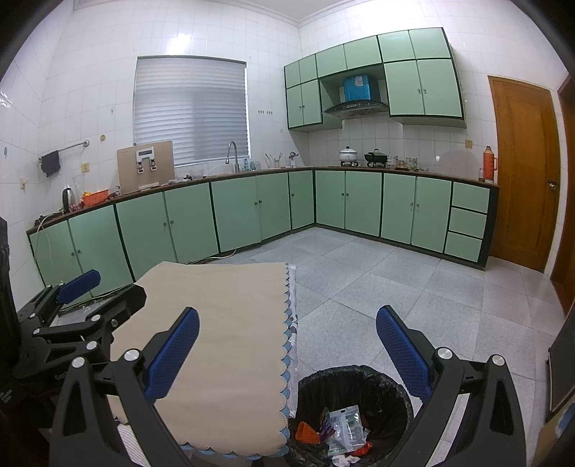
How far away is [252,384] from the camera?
1.040 feet

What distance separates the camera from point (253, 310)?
51.5 cm

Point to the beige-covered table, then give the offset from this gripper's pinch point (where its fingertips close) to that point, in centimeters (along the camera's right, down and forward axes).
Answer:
[230, 323], offset (-13.3, 14.2, 34.2)

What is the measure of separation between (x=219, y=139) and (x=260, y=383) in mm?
2574

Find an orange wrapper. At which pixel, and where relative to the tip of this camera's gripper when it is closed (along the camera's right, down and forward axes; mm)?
(307,432), offset (51, 480, 315)

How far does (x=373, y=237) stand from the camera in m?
2.314

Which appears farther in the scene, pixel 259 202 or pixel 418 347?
pixel 259 202

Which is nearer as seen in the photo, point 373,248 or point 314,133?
point 373,248

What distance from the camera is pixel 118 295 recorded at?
0.121m

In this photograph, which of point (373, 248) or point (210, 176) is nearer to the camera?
point (210, 176)

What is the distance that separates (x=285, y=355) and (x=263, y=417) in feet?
0.449

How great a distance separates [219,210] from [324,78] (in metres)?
2.123

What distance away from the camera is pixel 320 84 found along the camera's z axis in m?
2.279

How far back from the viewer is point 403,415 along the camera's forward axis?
38.5cm

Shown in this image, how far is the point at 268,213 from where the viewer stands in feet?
7.708

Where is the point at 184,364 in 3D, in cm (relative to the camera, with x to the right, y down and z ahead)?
(-20.0, 23.2, 34.9)

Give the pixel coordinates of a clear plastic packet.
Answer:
(347,426)

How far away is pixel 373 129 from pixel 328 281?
6.798ft

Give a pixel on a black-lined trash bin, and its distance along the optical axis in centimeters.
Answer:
(353, 402), 54.7 centimeters

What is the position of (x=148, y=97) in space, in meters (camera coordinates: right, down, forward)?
(-1.469, -1.558, 1.580)

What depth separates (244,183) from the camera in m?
2.053

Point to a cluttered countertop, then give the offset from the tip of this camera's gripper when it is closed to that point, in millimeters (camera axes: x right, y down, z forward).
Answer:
[251, 172], offset (-369, -751, 1957)
